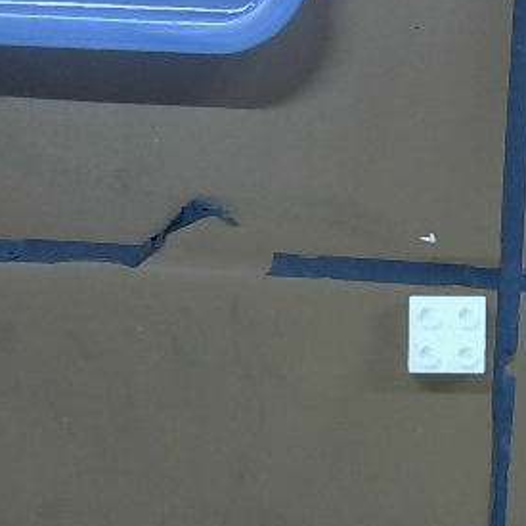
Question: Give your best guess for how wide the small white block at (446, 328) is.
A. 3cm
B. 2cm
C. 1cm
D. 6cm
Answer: A.

